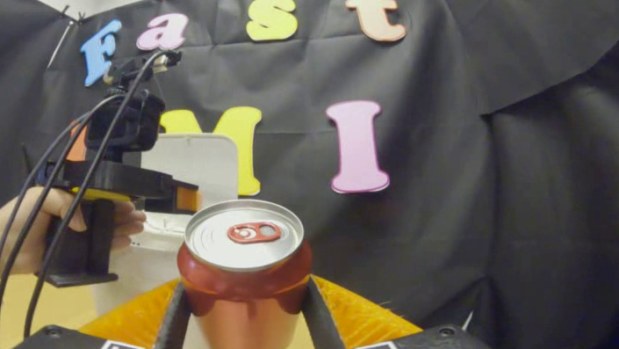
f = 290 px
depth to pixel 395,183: 77 centimetres.
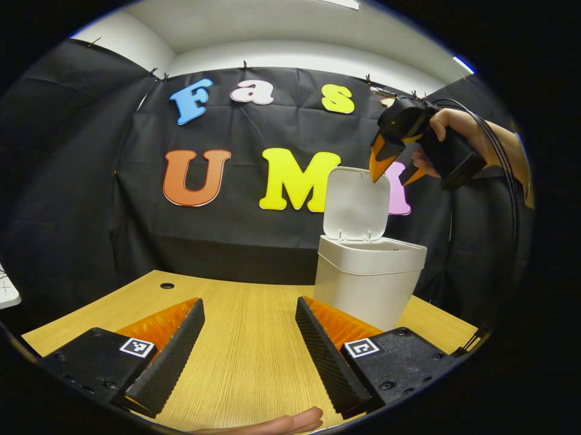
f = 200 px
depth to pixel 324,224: 44 centimetres.
